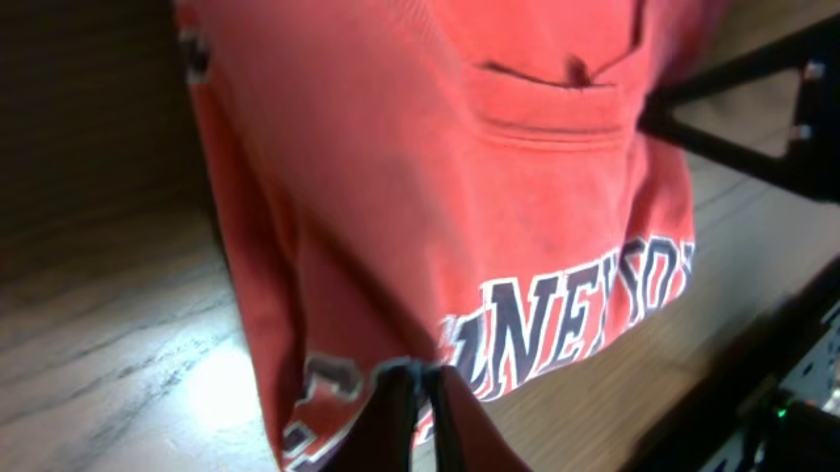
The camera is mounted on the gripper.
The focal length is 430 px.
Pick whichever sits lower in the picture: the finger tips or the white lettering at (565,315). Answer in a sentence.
In the picture, the finger tips appear lower than the white lettering at (565,315).
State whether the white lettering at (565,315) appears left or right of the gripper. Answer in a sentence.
To center on the white lettering at (565,315), the arm must translate right.
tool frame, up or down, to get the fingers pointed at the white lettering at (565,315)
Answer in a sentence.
In the end effector's frame, the vertical direction toward the white lettering at (565,315) is down.
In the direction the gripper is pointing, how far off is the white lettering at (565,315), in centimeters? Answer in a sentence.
The forward distance from the fingertips along the tool axis to the white lettering at (565,315) is 7.5 cm.
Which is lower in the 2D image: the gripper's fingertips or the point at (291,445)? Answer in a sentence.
In the 2D image, the point at (291,445) appears lower than the gripper's fingertips.
